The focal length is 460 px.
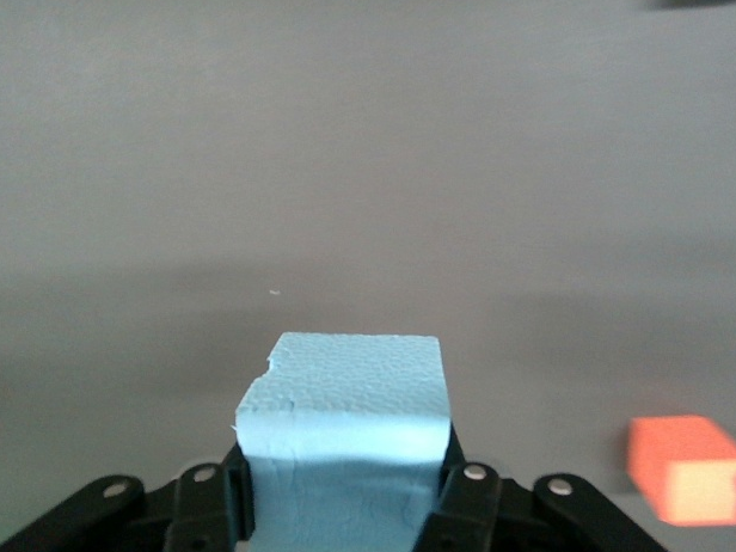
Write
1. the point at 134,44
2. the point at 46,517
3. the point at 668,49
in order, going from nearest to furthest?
the point at 46,517, the point at 668,49, the point at 134,44

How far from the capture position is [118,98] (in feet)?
1.209

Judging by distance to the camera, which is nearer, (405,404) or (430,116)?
(405,404)

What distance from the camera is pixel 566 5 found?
33.0 cm

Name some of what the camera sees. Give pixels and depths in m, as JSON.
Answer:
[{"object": "orange block", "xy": [687, 467], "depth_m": 0.370}, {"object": "blue block", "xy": [345, 448], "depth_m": 0.120}]

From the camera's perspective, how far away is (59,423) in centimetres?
46.2

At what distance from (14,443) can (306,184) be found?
0.407 metres

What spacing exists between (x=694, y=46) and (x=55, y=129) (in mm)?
500

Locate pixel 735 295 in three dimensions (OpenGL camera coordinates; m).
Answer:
(0.311, -0.017, -0.384)

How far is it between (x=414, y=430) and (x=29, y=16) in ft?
1.417

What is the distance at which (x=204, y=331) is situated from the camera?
42.3 centimetres

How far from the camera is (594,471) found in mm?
441

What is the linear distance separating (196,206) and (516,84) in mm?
275

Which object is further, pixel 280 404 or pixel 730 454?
pixel 730 454

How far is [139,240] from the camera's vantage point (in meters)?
0.402

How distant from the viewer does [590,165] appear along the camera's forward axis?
0.361m

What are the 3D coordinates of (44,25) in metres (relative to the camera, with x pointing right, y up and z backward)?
(-0.249, 0.193, -0.356)

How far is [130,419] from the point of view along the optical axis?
456 millimetres
